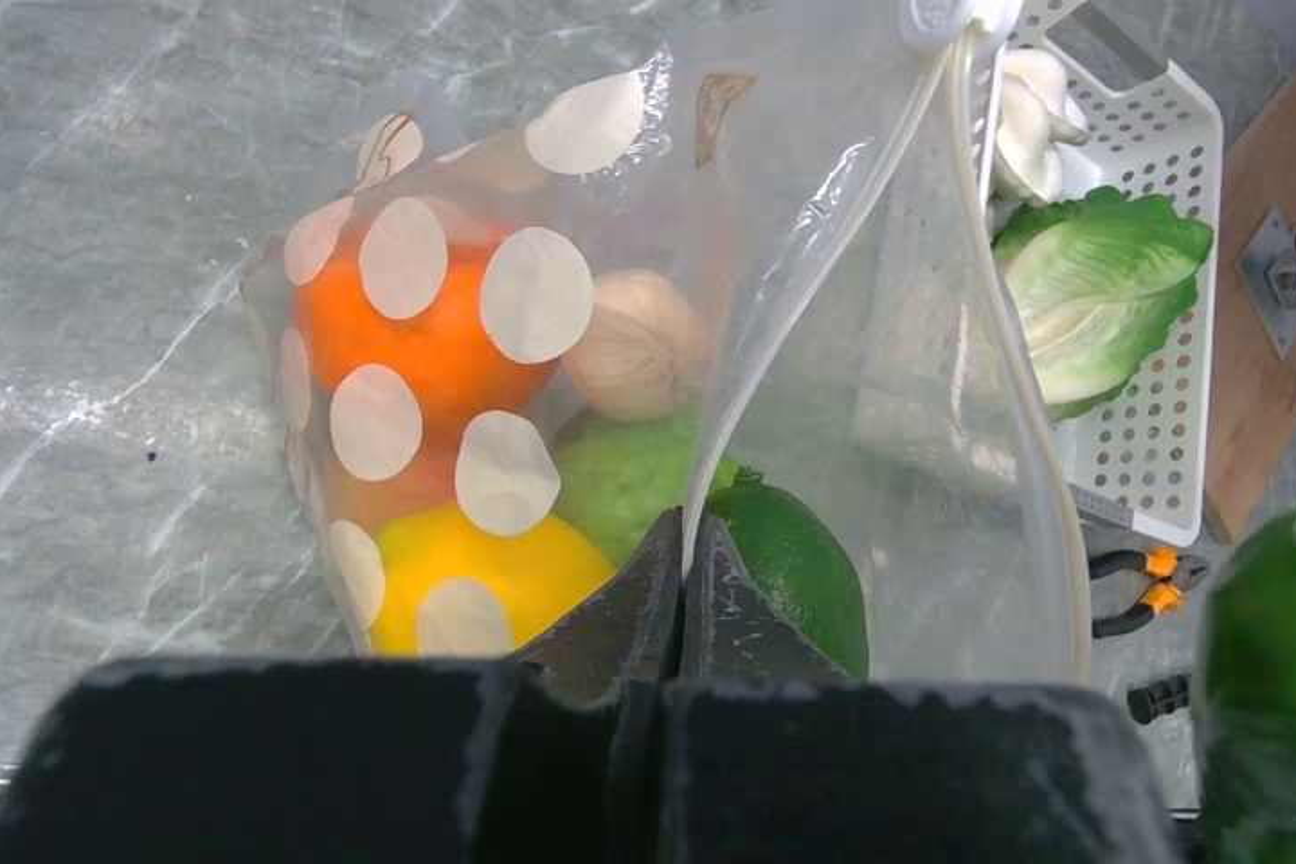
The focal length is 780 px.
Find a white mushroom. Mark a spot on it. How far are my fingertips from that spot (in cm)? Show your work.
Where the fingertips would meet: at (696, 528), depth ≈ 14.9 cm
White mushroom: at (1030, 166), depth ≈ 42.8 cm
Forward = object depth − fingertip depth = 42.8 − 14.9 = 27.9 cm
Right of the fingertips ≈ 17.3 cm
Down from the fingertips ≈ -16.7 cm
Total distance = √(forward² + right² + down²) = √(27.9² + 17.3² + (-16.7)²) = 36.8 cm
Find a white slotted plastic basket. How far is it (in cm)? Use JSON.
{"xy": [1152, 153], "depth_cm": 53.2}
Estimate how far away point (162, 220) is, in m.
0.272
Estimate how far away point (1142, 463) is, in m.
0.479
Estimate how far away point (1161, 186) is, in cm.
52.3
